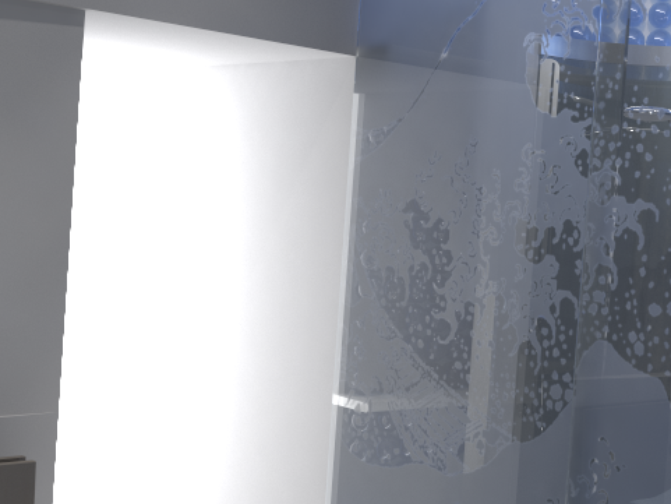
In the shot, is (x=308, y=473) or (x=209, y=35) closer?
(x=209, y=35)

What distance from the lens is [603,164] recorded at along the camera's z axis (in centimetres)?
314

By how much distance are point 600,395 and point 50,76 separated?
5.51 feet

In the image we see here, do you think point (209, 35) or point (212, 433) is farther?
point (212, 433)

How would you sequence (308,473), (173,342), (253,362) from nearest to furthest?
(308,473)
(253,362)
(173,342)

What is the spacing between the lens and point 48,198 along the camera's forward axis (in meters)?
3.39

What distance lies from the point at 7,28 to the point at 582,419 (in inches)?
71.2

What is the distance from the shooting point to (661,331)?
9.79 feet

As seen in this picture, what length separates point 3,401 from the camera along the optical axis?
3.35 metres

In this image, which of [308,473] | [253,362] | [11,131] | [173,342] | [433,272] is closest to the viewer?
[11,131]

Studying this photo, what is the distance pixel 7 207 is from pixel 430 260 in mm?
1207

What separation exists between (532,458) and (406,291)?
684 millimetres

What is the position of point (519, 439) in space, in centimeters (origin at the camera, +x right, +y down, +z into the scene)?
(51, 51, 338)

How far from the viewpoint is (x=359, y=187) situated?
3945mm

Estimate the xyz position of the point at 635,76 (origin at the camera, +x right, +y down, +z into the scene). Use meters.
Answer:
(0.76, -0.44, 3.07)

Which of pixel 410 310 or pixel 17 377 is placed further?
pixel 410 310

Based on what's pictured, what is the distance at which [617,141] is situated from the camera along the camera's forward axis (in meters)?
3.10

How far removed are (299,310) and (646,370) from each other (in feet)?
4.89

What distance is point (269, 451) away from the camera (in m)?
4.32

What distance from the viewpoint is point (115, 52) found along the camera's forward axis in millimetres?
4454

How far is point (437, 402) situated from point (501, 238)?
0.54m

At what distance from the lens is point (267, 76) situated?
439 cm

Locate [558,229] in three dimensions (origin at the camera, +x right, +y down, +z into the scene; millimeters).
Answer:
(599, -60, 3285)
